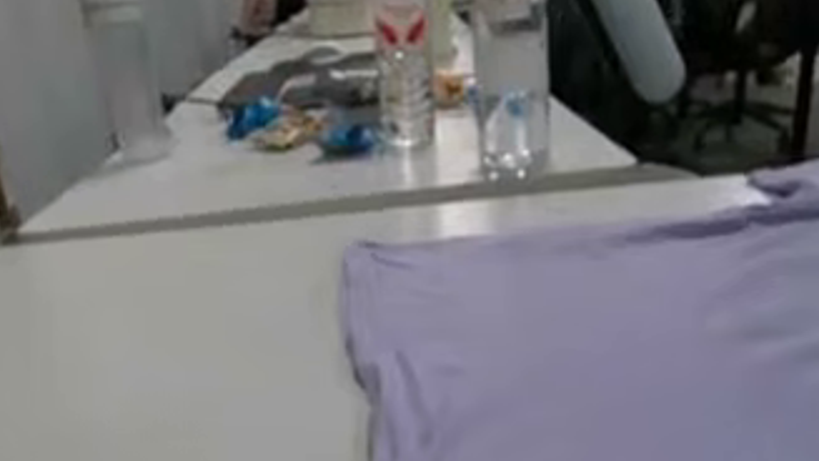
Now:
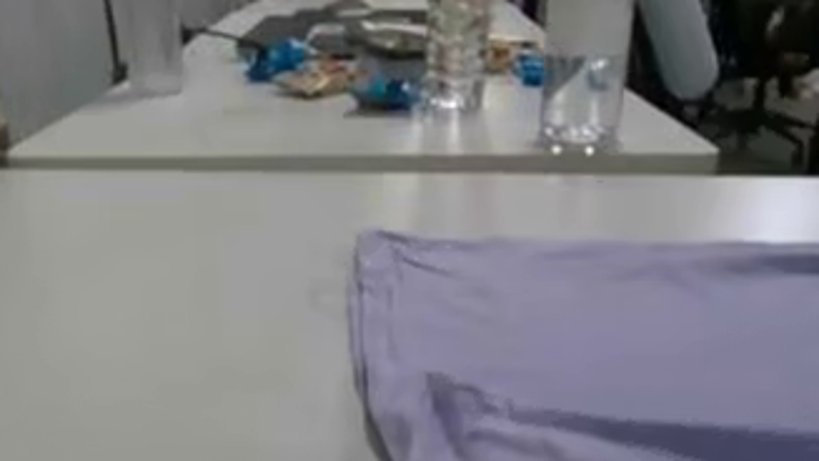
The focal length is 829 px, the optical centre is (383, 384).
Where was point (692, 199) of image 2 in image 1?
[614, 205]
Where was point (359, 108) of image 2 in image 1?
[324, 156]
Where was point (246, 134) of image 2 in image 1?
[224, 190]
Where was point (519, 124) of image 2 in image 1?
[467, 154]
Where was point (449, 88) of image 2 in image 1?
[402, 130]
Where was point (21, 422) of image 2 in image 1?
[45, 445]
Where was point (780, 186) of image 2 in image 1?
[683, 189]
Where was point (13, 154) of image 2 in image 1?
[23, 230]
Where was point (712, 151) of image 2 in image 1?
[629, 162]
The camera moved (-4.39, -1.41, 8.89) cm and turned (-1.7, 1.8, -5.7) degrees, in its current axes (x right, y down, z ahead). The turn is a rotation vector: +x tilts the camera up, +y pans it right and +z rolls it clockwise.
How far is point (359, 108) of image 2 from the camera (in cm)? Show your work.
Match in image 1: (324, 156)
Lens distortion: small
With the camera's turn undone = (324, 156) rotated by (1.7, -1.8, 5.7) degrees = (322, 123)
Parallax in x = 322 - 359 = -37 px
Pixels from centre = 322 - 383 = -61 px
Depth = (focal length · move right - pixels from centre · move ahead) / parallax = (829 · (-4.39) - (-61) · 8.89) / (-37) = (-3639.31 - (-542.29)) / (-37) = -3097.02 / (-37) = 83.7 cm
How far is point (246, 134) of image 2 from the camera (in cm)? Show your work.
Match in image 1: (224, 190)
Lens distortion: small
With the camera's turn undone = (224, 190) rotated by (1.7, -1.8, 5.7) degrees = (217, 146)
Parallax in x = 217 - 246 = -29 px
Pixels from centre = 217 - 383 = -166 px
Depth = (focal length · move right - pixels from centre · move ahead) / parallax = (829 · (-4.39) - (-166) · 8.89) / (-29) = (-3639.31 - (-1475.74)) / (-29) = -2163.57 / (-29) = 74.6 cm
